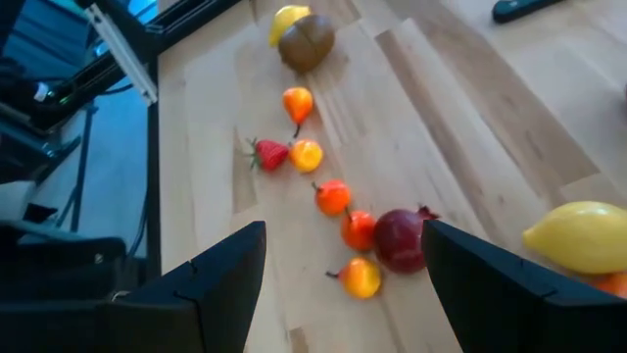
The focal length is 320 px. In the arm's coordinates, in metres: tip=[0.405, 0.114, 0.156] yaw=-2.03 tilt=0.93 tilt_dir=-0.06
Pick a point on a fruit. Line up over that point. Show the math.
Fruit: pixel (578, 236)
Where the gripper would land: (433, 289)
Error right in the picture ≈ 0.093 m
Error up in the picture ≈ 0.021 m
Picture right, in the arm's axes = (cos(yaw), sin(yaw)) = (cos(-2.03), sin(-2.03)) = (-0.443, -0.896)
Picture up, in the arm's axes = (-sin(yaw), cos(yaw)) = (0.896, -0.443)
Move = error right × picture right + error up × picture up = 0.093 × (-0.443, -0.896) + 0.021 × (0.896, -0.443) = (-0.022, -0.093) m
New position = tip + move = (0.405, 0.114) + (-0.022, -0.093) = (0.383, 0.021) m
Distance to move = √((-0.022)² + (-0.093)²) = 0.096 m
Lined up already (within 0.02 m)? 0.096 ≥ 0.02, so no
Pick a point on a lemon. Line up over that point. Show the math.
Lemon: pixel (288, 18)
Where the gripper would land: (433, 289)
Error right in the picture ≈ -0.104 m
Error up in the picture ≈ 0.292 m
Picture right, in the arm's axes = (cos(yaw), sin(yaw)) = (cos(-2.03), sin(-2.03)) = (-0.443, -0.896)
Picture up, in the arm's axes = (-sin(yaw), cos(yaw)) = (0.896, -0.443)
Move = error right × picture right + error up × picture up = -0.104 × (-0.443, -0.896) + 0.292 × (0.896, -0.443) = (0.308, -0.036) m
New position = tip + move = (0.405, 0.114) + (0.308, -0.036) = (0.713, 0.078) m
Distance to move = √(0.308² + (-0.036)²) = 0.310 m
Lined up already (within 0.02 m)? 0.310 ≥ 0.02, so no
